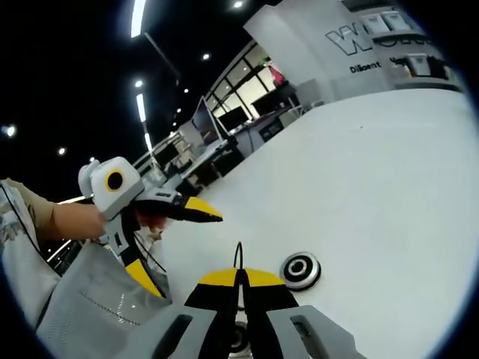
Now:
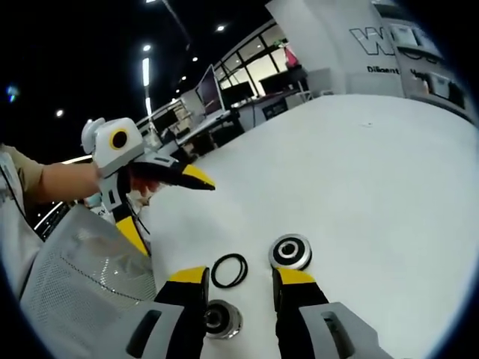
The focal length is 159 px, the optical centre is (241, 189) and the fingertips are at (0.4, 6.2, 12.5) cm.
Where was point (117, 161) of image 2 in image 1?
[118, 202]
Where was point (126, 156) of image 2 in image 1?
[126, 197]
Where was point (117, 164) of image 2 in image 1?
[118, 205]
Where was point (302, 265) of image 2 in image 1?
[311, 280]
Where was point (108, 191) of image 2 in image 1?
[113, 233]
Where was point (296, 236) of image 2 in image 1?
[304, 254]
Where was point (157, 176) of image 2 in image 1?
[162, 213]
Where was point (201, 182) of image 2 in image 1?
[206, 214]
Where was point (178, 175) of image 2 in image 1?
[181, 210]
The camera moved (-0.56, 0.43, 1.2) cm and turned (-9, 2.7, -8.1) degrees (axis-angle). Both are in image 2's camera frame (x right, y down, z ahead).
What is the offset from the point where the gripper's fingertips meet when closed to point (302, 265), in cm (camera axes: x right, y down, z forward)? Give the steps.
Match in image 1: (311, 280)
Lens distortion: too large to triangulate
Estimated depth ≈ 12.5 cm
Right of the camera ≈ 5.5 cm
Down from the camera ≈ 6.9 cm
From the fingertips = (right, down, depth) - fingertips = (5.5, 6.9, 12.5) - (0.4, 6.2, 12.5) = (5.1, 0.7, 0.0) cm
Is that point where the fingertips would close? no
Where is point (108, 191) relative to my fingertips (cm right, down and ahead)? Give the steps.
Match in image 1: (113, 233)
Lens distortion: too large to triangulate
Estimated depth ≈ 14.6 cm
Right of the camera ≈ -16.6 cm
Down from the camera ≈ 0.2 cm
From the fingertips = (right, down, depth) - fingertips = (-16.6, 0.2, 14.6) - (0.4, 6.2, 12.5) = (-17.0, -6.0, 2.1) cm
Is that point where the fingertips would close? no
